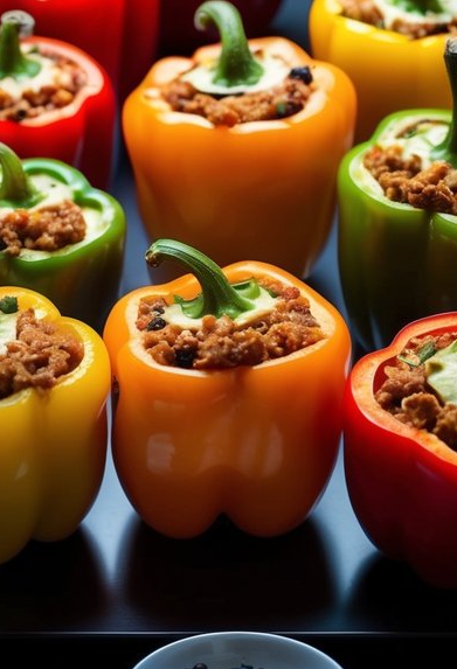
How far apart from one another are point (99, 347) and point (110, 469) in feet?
0.98

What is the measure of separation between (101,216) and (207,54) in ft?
1.38

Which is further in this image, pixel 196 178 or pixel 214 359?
pixel 196 178

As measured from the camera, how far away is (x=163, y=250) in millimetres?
2106

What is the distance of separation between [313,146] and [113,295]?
38 centimetres

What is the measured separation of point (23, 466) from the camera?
2.10 m

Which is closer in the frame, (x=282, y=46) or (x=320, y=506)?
(x=320, y=506)

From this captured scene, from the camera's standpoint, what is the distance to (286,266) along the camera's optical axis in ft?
8.96

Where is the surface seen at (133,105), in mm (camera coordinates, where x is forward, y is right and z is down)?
(2654, -145, -349)

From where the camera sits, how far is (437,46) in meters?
2.73

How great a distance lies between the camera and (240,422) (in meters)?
2.15

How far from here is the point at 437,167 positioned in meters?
2.43

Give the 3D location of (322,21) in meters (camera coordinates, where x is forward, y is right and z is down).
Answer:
(2.85, 0.15, -0.51)

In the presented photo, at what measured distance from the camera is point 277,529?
2260 mm

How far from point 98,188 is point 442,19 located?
24.5 inches

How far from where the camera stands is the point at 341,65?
2801 millimetres

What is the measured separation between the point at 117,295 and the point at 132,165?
1.03 ft

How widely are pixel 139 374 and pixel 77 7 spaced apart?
3.22ft

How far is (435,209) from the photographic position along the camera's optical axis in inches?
94.7

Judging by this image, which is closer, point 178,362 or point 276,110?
point 178,362

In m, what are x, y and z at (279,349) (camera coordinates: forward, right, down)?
(2.15, 0.06, 0.02)
